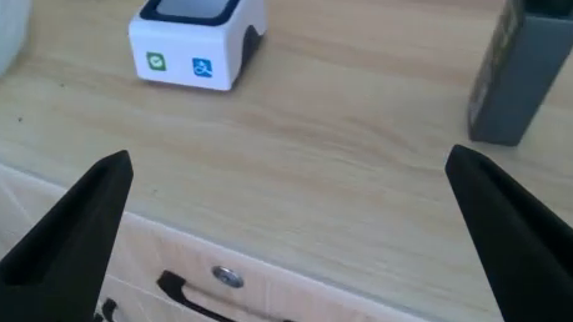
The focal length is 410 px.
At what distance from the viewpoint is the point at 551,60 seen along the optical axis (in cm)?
27.6

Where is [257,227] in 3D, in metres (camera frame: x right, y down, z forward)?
(-0.020, 0.046, 0.283)

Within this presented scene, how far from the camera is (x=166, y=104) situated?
0.38 m

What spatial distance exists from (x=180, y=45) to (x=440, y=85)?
0.24 m

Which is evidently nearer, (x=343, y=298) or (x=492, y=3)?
(x=343, y=298)

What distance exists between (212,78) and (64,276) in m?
0.31

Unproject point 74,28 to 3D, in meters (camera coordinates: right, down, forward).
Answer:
(-0.253, -0.158, 0.482)

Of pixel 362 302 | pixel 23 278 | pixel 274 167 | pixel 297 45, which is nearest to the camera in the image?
pixel 23 278

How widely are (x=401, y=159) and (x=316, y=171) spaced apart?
0.07 m

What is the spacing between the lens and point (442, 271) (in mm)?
263

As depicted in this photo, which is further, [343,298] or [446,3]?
[446,3]

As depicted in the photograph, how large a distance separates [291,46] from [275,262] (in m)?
0.26

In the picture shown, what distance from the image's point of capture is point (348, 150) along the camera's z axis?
337 millimetres

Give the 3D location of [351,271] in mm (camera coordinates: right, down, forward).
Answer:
(41, 71, 262)

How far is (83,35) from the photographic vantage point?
1.538ft

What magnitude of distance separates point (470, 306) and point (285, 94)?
23.2 centimetres

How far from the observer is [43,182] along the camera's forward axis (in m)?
0.31

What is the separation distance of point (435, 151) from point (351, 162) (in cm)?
6.9

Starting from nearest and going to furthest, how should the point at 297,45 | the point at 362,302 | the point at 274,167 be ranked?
the point at 362,302 < the point at 274,167 < the point at 297,45

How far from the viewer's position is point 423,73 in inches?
16.30

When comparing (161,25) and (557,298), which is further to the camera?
(161,25)

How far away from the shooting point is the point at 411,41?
1.494ft

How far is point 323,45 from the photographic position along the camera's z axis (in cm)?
44.8
